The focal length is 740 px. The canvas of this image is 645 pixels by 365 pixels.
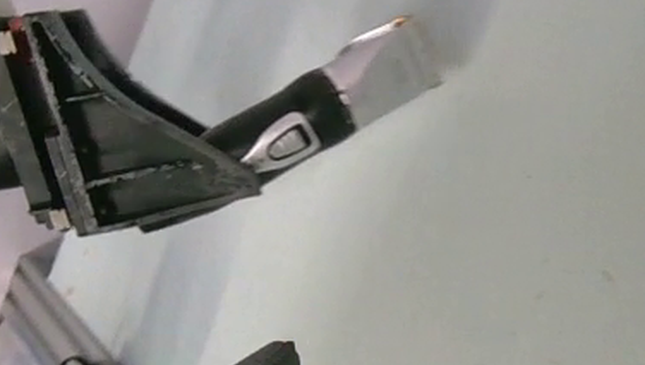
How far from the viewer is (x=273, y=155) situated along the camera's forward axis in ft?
1.307

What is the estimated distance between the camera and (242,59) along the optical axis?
2.016 ft

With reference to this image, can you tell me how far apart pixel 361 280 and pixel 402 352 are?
0.058 metres

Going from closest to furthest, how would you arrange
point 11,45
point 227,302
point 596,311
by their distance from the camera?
point 596,311
point 11,45
point 227,302

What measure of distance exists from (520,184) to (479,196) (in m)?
0.027

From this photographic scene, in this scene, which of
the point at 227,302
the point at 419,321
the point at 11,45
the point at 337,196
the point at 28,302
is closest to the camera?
the point at 11,45

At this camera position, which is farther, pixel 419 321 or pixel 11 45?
pixel 419 321

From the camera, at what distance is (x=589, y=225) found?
13.52 inches

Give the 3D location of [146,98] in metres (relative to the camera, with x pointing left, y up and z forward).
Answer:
(0.087, 0.042, 0.414)

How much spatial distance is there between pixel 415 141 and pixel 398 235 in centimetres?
5.8

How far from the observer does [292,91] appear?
15.93 inches

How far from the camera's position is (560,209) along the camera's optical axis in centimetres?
35.8

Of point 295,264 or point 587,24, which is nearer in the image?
point 587,24

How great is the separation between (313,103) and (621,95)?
6.18 inches

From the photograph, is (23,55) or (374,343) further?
(374,343)

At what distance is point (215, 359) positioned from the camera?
0.545m

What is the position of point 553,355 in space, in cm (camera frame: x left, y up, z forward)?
(-11.1, -8.4, 34.0)

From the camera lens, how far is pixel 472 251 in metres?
0.394

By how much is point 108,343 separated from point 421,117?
0.365 metres

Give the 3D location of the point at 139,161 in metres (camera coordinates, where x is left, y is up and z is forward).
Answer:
(0.084, 0.008, 0.379)

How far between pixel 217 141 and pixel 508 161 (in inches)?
5.98

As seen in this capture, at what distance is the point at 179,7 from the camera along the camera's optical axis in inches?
28.00

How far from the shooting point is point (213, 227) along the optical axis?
0.588 metres
